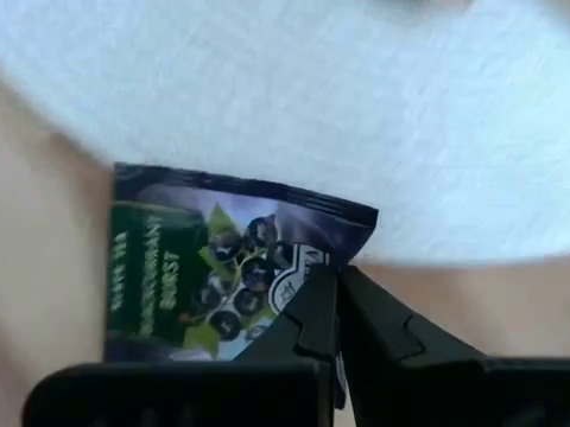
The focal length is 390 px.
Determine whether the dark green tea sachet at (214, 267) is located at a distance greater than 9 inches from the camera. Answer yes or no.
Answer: No.
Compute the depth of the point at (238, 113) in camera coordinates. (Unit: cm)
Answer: 11.8 centimetres.
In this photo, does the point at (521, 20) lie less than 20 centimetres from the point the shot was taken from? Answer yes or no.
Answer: Yes.
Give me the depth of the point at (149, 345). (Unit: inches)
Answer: 4.9 inches.
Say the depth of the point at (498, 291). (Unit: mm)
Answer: 124 millimetres.
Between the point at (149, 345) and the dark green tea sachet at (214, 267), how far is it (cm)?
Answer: 3.3 centimetres.
